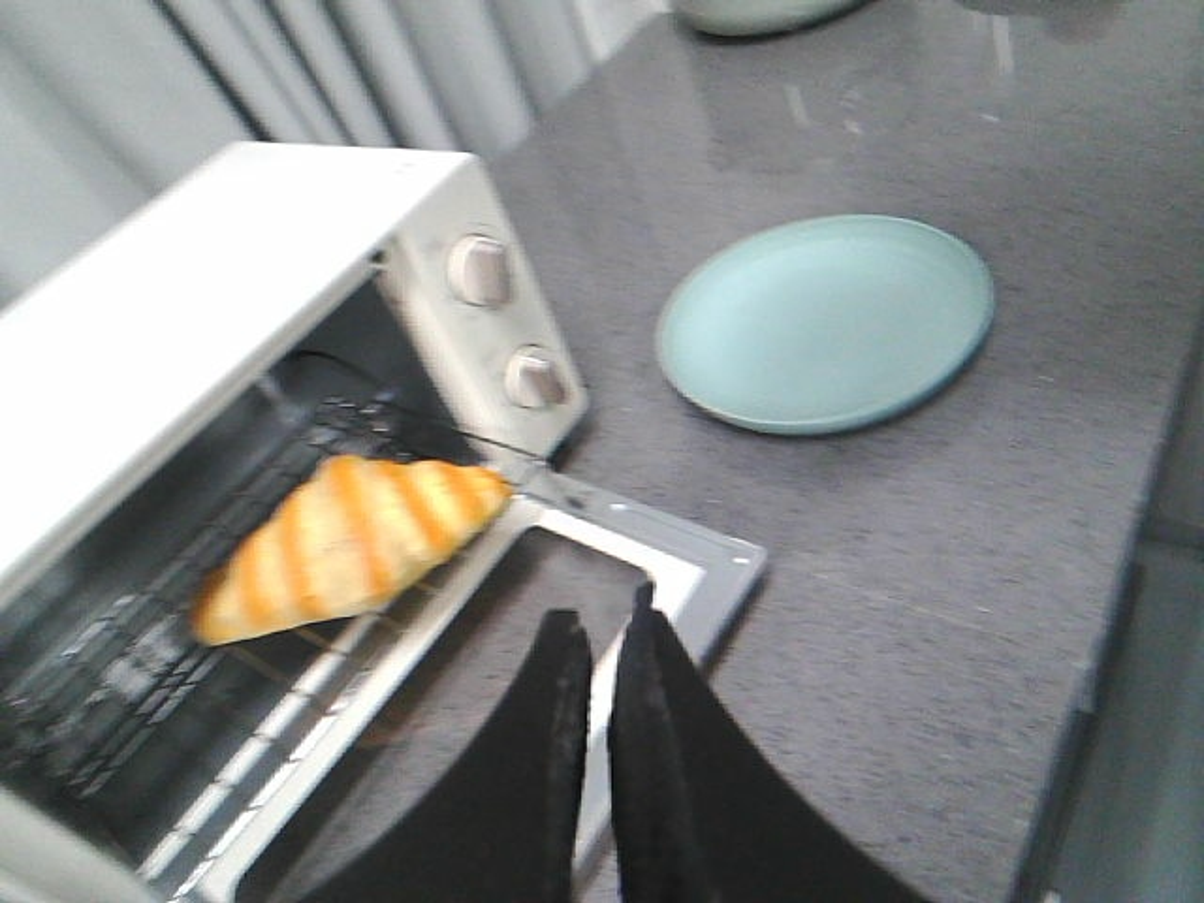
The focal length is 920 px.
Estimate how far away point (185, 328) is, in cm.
40.6
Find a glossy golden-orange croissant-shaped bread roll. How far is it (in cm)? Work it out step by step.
Position in the image: (358, 535)
Opposite edges: (240, 639), (440, 462)
Span in the image = sqrt((440 - 240)**2 + (639 - 462)**2) = 267 px
Real span ~ 12.0 cm
Depth = focal length * real span / span in the image = 920 * 12.0 / 267 = 41.3 cm
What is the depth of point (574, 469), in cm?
57.2
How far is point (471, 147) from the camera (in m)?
0.975
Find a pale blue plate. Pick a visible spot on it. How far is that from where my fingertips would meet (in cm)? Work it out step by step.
Where the fingertips would meet: at (599, 677), depth ~ 11.6 cm
Pale blue plate: at (824, 324), depth ~ 59.0 cm
Forward = object depth - fingertip depth = 59.0 - 11.6 = 47.4 cm
Right of the fingertips ~ 14.1 cm
Down from the fingertips ~ -9.0 cm
Distance = sqrt(forward**2 + right**2 + down**2) = sqrt(47.4**2 + 14.1**2 + (-9.0)**2) = 50.3 cm
